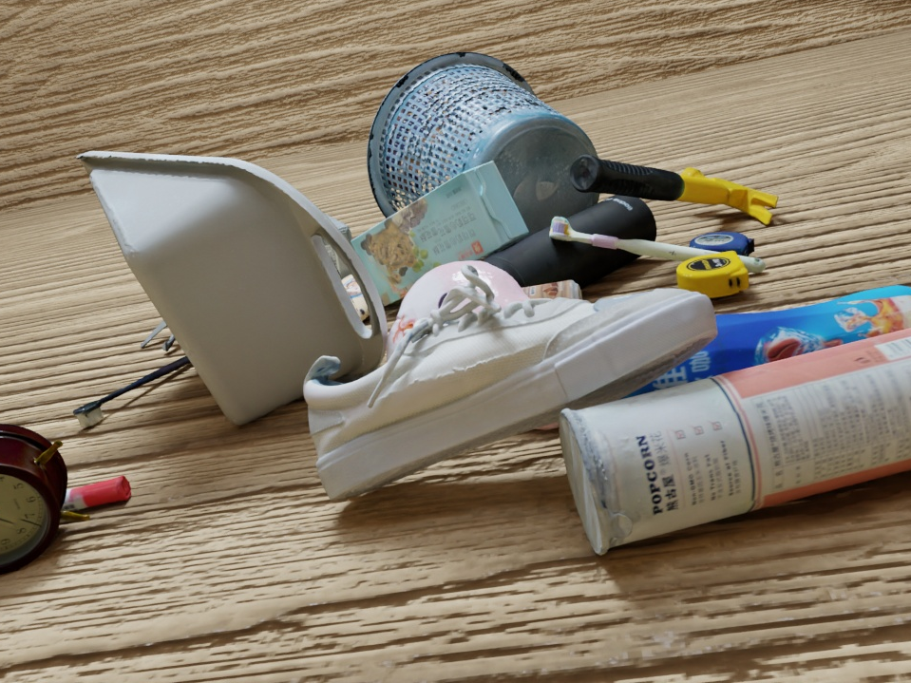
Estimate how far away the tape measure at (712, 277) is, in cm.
72.6
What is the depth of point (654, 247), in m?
0.752
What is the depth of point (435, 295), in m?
0.569
